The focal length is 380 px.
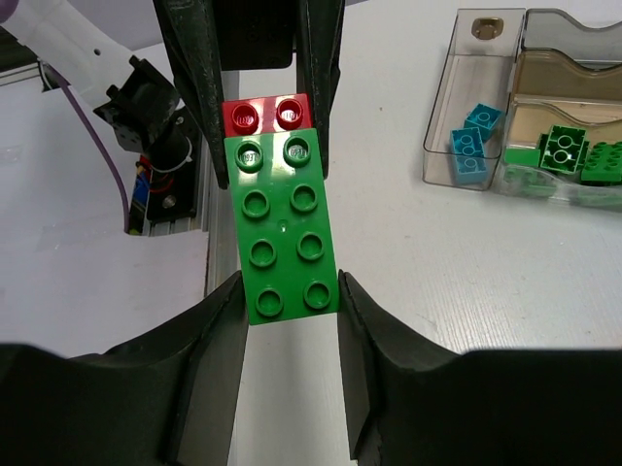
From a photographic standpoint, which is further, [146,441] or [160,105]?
[160,105]

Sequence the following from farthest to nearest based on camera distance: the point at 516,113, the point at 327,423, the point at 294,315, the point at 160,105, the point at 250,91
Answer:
1. the point at 250,91
2. the point at 160,105
3. the point at 516,113
4. the point at 327,423
5. the point at 294,315

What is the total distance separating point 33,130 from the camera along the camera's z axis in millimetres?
687

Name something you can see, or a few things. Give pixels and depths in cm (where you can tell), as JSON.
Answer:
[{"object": "long green brick", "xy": [286, 233], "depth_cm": 12.8}, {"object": "tray", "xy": [439, 107]}]

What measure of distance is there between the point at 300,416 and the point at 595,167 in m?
0.38

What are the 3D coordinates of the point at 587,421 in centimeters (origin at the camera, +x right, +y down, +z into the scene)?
(2.2, 1.4, 3.0)

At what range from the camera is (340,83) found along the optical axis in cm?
56.2

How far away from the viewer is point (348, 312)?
0.11m

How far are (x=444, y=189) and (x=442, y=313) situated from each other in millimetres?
148

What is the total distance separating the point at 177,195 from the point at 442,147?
0.35m

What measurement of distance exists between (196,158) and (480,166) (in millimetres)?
372

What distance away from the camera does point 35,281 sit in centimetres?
51.7

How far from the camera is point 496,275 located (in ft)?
1.27

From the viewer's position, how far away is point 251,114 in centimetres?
14.0

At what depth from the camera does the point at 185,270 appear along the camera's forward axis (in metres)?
0.47

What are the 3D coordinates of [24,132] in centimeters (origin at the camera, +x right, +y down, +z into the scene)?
(-52.6, -19.5, 69.0)

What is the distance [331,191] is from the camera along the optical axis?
18.81 inches
